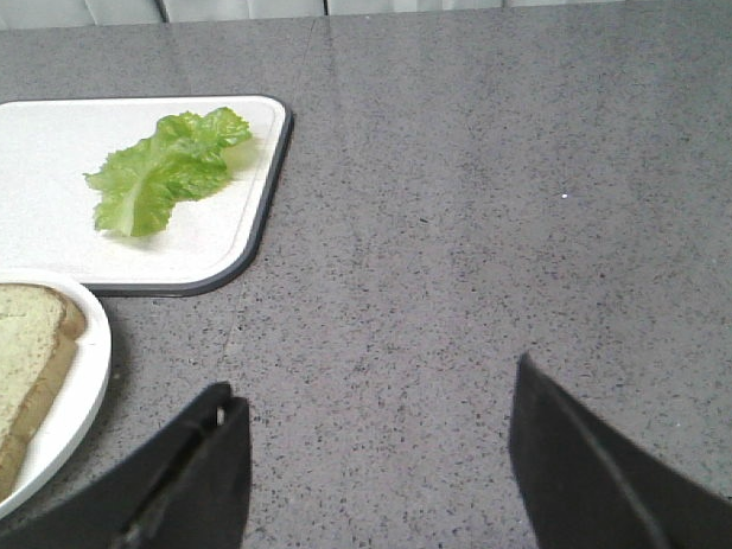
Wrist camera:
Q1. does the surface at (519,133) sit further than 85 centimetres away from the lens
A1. no

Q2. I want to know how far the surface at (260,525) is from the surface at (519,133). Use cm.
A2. 36.0 centimetres

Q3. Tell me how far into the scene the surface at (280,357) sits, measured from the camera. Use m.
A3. 0.351 metres

